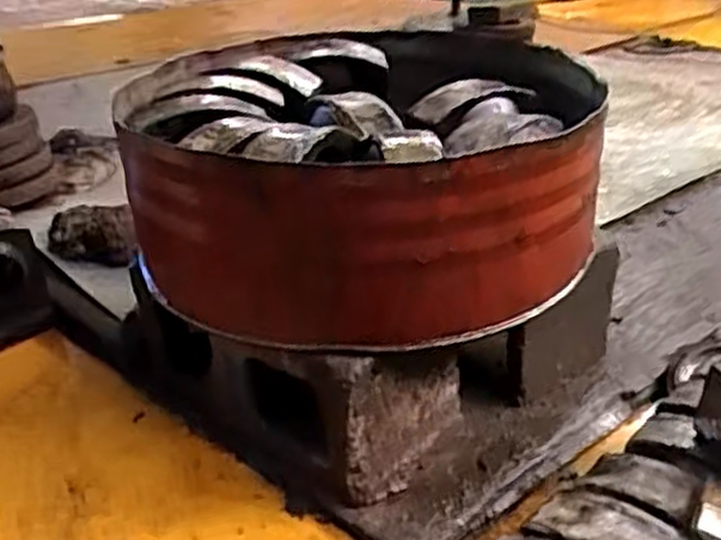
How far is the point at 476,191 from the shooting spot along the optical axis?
774 mm

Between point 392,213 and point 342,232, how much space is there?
53 mm

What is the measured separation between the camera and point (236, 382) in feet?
3.273

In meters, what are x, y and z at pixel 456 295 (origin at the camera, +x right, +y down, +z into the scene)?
(0.096, 0.026, 0.826)

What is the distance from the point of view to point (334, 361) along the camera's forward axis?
0.842 metres

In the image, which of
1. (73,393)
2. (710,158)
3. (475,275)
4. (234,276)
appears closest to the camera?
(475,275)

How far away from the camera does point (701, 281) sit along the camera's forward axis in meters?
1.307

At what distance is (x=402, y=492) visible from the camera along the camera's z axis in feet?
3.031

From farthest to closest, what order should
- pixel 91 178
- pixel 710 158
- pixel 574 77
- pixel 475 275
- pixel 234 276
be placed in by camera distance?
pixel 91 178 → pixel 710 158 → pixel 574 77 → pixel 234 276 → pixel 475 275

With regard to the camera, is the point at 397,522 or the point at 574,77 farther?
the point at 574,77

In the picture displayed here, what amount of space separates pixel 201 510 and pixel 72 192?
4.109 feet

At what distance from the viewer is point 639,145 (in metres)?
1.824

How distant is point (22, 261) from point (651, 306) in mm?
986

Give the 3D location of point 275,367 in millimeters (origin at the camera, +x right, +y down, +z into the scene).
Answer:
(-93, 107, 913)

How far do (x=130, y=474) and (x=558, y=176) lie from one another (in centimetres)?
62.1

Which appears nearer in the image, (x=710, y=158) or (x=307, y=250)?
(x=307, y=250)

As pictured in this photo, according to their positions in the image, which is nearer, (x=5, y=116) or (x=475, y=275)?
(x=475, y=275)

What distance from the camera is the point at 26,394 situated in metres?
1.211

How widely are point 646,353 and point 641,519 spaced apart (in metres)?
0.511

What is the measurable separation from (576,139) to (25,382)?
0.881 metres

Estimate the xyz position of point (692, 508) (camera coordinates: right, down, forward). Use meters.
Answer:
(0.268, 0.192, 0.650)

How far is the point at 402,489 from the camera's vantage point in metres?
0.933

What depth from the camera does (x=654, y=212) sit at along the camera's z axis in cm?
153.0
